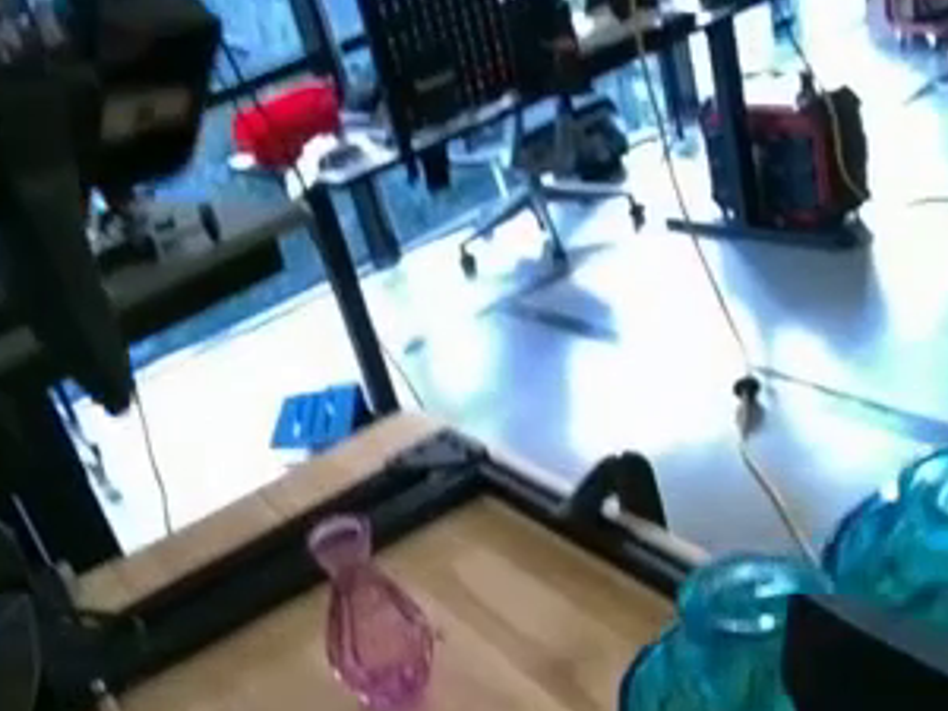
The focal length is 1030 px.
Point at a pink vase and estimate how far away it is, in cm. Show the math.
Pixel: (380, 630)
Endpoints: (311, 536), (415, 698)
Span in the image = √((415 − 311)² + (698 − 536)²) = 193 px
Actual span ≈ 11.1 cm
Depth = focal length × actual span ÷ span in the image = 1030 × 11.1 ÷ 193 = 59.2 cm
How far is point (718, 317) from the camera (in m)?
2.87
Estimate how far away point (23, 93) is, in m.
0.23
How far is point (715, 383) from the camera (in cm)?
255.9
